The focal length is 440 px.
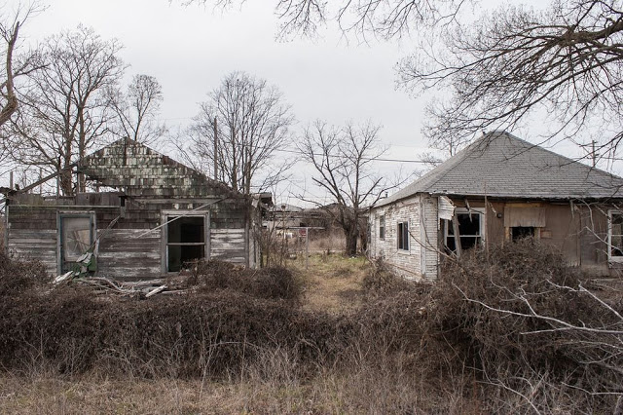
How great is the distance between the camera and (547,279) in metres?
5.50

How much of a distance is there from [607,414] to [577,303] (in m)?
1.27

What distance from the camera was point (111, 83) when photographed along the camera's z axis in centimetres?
2680

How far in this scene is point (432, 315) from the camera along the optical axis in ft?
18.3

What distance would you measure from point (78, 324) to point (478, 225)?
39.9ft

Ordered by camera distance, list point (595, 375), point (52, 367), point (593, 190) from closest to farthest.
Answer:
point (595, 375) < point (52, 367) < point (593, 190)

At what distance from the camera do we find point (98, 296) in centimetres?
775

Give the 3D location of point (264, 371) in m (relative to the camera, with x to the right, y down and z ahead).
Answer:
(-0.62, 2.14, 5.71)

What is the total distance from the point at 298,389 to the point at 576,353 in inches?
132

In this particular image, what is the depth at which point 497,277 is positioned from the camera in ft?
18.0

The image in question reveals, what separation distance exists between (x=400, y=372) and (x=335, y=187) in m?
23.0

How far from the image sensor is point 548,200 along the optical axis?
40.3 feet

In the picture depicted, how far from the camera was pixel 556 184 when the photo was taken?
12.9 m

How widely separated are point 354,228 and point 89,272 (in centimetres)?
1695

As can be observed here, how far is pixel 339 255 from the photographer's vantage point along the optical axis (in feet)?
85.8

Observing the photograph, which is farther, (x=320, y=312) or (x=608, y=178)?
(x=608, y=178)

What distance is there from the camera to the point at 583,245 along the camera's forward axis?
41.2ft

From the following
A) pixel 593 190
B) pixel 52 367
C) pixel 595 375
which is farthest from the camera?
pixel 593 190

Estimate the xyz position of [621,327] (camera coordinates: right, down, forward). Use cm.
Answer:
(351, 136, 495)

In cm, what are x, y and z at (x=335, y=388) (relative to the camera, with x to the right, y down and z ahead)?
(30, 228, 552)

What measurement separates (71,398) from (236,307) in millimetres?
2277

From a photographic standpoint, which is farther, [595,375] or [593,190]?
[593,190]

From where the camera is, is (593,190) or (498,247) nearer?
(498,247)
